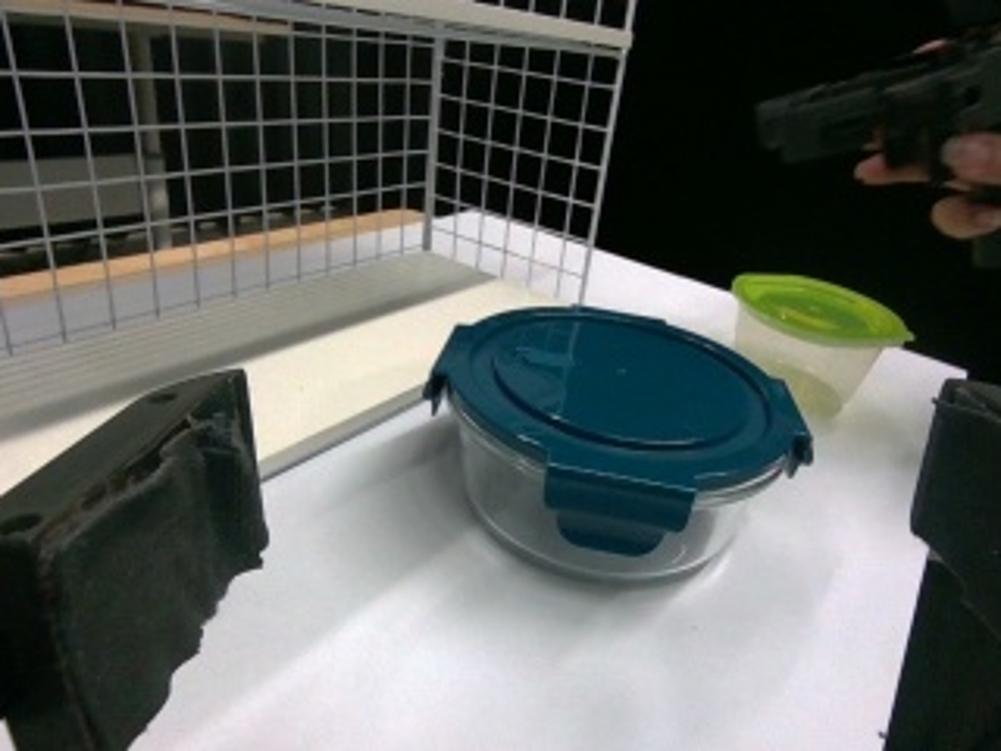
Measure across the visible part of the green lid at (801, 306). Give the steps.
Physical size ≈ 10.9 cm
Edge pixels: (732, 286), (912, 340)
Size in pixels = √((912 - 732)² + (340 - 286)²) = 188 px
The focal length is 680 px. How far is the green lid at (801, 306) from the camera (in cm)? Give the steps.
Depth = focal length × physical size / size in pixels = 680 × 10.9 / 188 = 39.4 cm
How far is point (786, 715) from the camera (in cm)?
22.9
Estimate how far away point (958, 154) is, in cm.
31.3
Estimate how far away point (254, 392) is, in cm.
33.9
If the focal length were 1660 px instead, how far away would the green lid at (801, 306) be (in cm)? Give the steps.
Depth = focal length × physical size / size in pixels = 1660 × 10.9 / 188 = 96.2 cm
